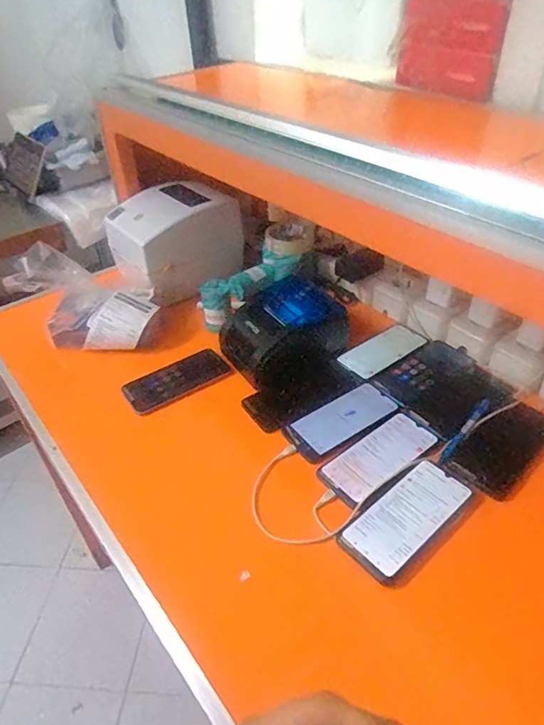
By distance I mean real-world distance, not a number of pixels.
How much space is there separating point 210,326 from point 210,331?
10 mm

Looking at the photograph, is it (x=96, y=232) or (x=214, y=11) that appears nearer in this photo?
(x=214, y=11)

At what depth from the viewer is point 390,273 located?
898 mm

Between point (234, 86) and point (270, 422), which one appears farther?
point (234, 86)

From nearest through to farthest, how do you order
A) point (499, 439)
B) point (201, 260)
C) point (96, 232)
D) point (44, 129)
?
point (499, 439) < point (201, 260) < point (96, 232) < point (44, 129)

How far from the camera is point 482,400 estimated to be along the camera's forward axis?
2.311ft

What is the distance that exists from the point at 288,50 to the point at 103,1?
78.6 cm

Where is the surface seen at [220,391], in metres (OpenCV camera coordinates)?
(-0.079, 0.045, 0.771)

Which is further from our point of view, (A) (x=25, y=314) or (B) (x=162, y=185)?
(B) (x=162, y=185)

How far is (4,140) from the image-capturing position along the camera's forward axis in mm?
1946

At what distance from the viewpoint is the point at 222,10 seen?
1053 mm

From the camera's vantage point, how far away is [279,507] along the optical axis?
2.026 feet

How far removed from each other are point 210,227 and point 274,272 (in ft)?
0.48

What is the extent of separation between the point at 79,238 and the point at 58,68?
60.6 cm

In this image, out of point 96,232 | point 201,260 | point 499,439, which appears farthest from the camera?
point 96,232

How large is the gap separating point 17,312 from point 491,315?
31.01 inches

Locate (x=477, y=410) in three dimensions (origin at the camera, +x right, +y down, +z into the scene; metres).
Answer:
(0.286, 0.068, 0.690)

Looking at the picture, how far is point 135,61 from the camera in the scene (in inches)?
61.86

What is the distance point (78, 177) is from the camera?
1585 mm

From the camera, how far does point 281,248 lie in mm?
976

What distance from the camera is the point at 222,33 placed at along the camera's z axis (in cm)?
108.9

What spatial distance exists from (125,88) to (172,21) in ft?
3.14

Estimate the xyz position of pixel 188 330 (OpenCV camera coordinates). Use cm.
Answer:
(-14.7, -5.5, 87.7)
